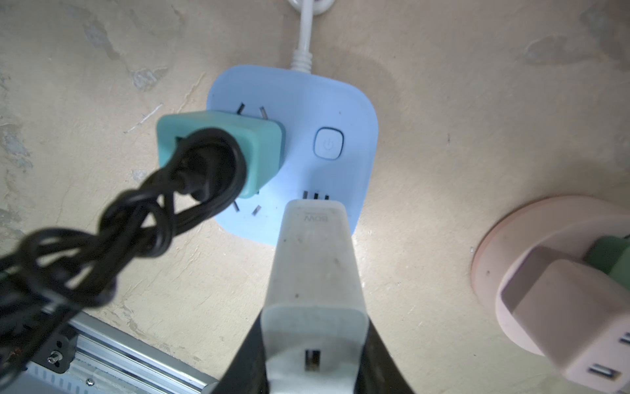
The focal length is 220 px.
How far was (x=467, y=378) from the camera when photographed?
20.9 centimetres

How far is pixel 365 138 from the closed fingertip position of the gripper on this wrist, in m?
0.09

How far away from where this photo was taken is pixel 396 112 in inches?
5.69

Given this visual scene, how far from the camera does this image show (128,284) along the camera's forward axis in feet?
0.71

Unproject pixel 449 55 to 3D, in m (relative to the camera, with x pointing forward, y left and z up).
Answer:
(0.132, -0.082, 0.078)

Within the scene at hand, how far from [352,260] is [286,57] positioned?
12.4cm

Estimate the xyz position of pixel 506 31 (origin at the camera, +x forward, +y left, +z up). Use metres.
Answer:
(0.126, -0.111, 0.087)

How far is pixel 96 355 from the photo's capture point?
0.26 m

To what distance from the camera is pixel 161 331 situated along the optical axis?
0.769 ft

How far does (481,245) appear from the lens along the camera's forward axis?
163mm

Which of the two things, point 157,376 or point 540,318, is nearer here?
point 540,318

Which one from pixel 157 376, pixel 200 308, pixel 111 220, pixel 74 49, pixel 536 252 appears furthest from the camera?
pixel 157 376

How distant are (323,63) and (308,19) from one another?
2.3 cm

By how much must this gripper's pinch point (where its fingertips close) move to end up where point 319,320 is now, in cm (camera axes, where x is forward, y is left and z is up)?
(-3.2, -0.2, 1.7)

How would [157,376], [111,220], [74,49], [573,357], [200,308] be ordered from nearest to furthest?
1. [111,220]
2. [573,357]
3. [74,49]
4. [200,308]
5. [157,376]

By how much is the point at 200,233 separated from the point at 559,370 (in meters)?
0.23

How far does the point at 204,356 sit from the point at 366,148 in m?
0.26

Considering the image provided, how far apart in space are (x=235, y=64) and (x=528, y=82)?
0.595 feet

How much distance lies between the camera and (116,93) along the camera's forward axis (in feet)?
0.53

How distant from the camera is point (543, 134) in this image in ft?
0.46

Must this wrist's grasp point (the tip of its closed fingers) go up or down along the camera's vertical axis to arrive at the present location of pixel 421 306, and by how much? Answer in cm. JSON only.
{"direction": "down", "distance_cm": 3.8}

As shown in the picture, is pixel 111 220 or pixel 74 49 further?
pixel 74 49

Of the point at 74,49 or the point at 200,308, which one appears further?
the point at 200,308

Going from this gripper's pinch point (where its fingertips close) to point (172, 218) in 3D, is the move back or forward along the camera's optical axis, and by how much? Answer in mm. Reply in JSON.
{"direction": "back", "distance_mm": 20}

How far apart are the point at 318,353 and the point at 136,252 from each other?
0.06 m

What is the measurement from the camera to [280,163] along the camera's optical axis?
0.417 ft

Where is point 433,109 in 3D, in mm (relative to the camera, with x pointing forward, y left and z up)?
(142, -79, 51)
